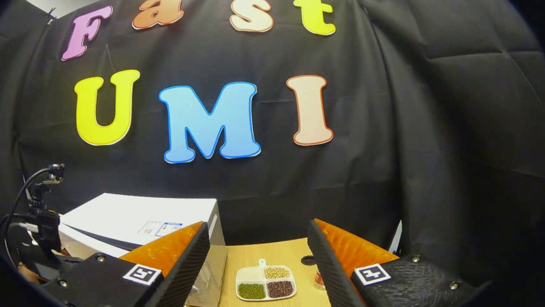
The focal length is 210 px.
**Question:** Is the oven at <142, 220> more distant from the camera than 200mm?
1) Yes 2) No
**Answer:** 1) Yes

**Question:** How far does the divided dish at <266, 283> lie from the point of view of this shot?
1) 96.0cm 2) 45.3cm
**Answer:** 2) 45.3cm

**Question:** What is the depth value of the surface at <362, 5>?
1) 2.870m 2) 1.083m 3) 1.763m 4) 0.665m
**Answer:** 4) 0.665m

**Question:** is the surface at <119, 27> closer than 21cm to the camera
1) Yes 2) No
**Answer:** 2) No

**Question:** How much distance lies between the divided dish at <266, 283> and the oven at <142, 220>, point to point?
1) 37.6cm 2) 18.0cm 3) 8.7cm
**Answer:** 1) 37.6cm

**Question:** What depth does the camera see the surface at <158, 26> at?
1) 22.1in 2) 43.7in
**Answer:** 1) 22.1in

